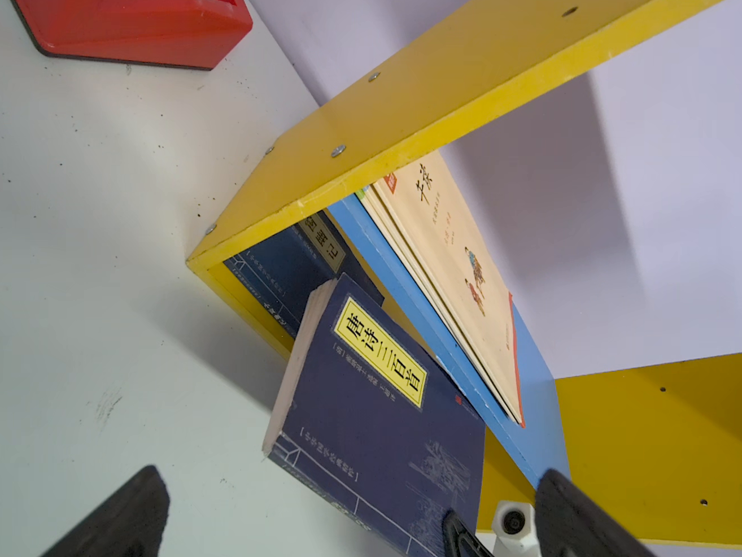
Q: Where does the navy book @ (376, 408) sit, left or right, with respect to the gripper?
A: right
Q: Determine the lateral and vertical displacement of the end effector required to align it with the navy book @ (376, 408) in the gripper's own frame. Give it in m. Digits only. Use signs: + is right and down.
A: 0.017, 0.103
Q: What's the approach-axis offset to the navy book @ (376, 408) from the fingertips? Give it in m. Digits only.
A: 0.122
